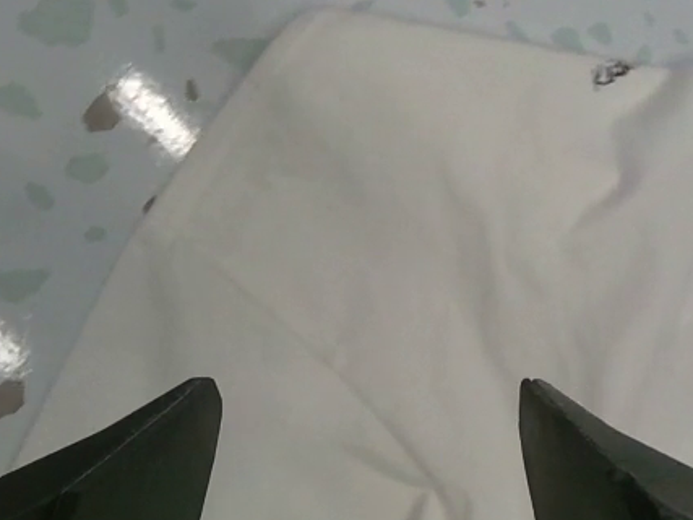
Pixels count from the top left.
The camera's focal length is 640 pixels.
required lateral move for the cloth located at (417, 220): Right
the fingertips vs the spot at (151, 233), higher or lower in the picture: Lower
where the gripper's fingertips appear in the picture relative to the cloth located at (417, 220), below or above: Below
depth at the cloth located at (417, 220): 29 centimeters
